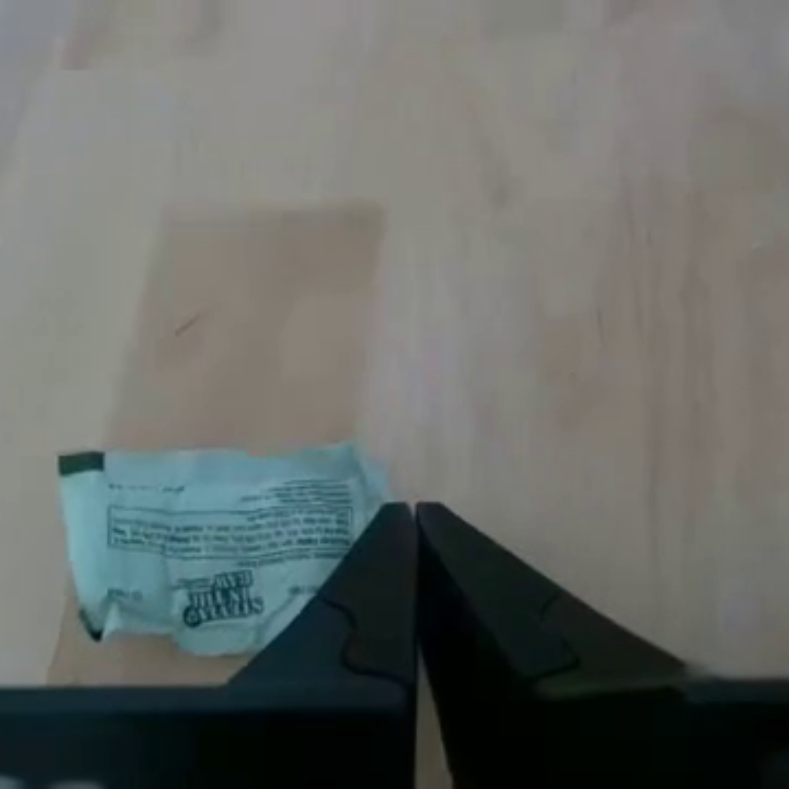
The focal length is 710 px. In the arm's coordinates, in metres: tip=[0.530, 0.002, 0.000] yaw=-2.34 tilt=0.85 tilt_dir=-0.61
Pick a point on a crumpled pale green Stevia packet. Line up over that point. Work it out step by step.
Crumpled pale green Stevia packet: at (218, 546)
Where the gripper would land: (406, 526)
Offset right in the image ≈ -0.027 m
Offset up in the image ≈ -0.004 m
Image right, in the arm's axes = (cos(yaw), sin(yaw)) = (cos(-2.34), sin(-2.34)) = (-0.696, -0.718)
Image up, in the arm's axes = (-sin(yaw), cos(yaw)) = (0.718, -0.696)
Move = offset right * image right + offset up * image up = -0.027 * (-0.696, -0.718) + (-0.004) * (0.718, -0.696) = (0.016, 0.022) m
Goal = tip + move = (0.530, 0.002) + (0.016, 0.022) = (0.546, 0.024) m
Distance to move = sqrt(0.016^2 + 0.022^2) = 0.027 m
Lined up to begin with (within 0.02 m)? 0.027 >= 0.02, so no
